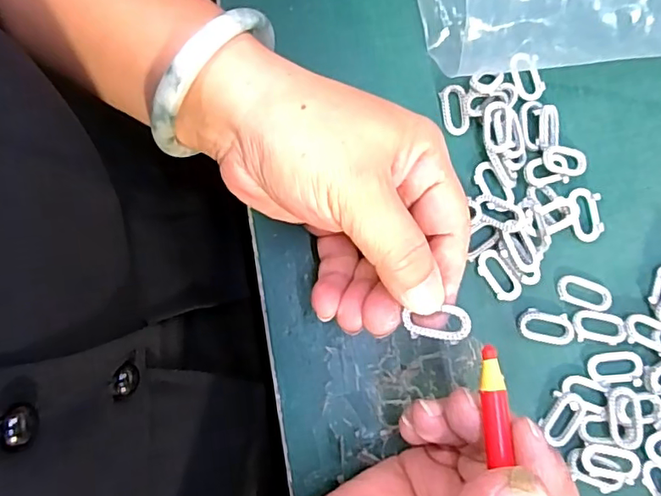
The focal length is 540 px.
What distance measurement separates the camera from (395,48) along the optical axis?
265 millimetres

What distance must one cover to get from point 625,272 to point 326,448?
16.1 cm

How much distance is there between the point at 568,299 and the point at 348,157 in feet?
0.46

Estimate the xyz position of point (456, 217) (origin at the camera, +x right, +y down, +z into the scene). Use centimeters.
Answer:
(4.7, -1.2, 20.5)

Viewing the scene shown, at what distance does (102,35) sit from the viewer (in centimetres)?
20.2

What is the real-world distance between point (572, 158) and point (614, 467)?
13.8 cm

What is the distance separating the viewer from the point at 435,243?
0.21m

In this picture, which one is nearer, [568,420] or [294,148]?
[294,148]

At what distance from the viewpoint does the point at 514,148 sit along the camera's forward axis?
25.4 centimetres

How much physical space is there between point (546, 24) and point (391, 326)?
0.501 feet

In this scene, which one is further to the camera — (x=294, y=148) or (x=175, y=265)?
(x=175, y=265)

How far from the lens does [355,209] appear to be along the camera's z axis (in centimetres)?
18.4

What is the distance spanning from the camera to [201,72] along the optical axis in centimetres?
19.0

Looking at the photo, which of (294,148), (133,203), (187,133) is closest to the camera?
(294,148)

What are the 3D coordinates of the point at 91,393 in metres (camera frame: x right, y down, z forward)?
(-0.070, 0.042, 0.164)

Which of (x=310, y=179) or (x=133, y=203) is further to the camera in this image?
(x=133, y=203)

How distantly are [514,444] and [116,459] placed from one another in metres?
0.13

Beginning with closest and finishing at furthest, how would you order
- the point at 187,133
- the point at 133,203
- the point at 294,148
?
the point at 294,148, the point at 187,133, the point at 133,203

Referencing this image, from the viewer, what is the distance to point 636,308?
26.2cm

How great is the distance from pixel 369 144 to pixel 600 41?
0.14 meters

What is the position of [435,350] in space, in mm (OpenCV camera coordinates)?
(47, 45, 257)

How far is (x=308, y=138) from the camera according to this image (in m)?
0.18

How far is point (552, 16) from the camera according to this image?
0.24 m
